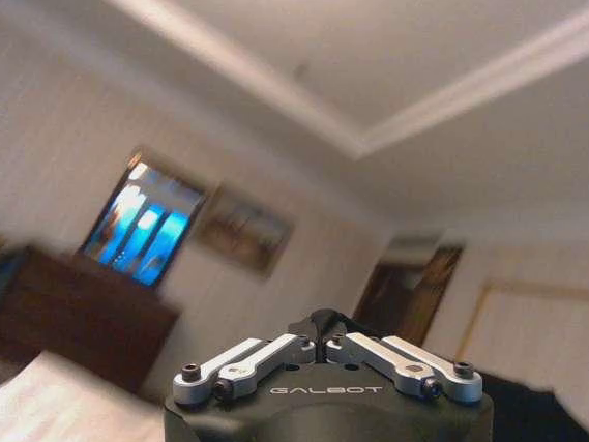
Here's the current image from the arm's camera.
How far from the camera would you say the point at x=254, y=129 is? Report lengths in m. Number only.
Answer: 3.572
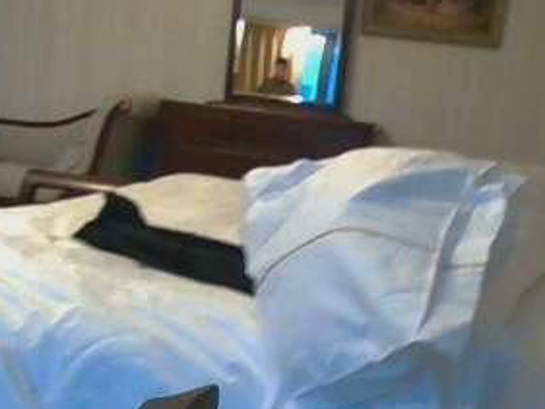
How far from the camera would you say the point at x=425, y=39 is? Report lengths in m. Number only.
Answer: 4.298
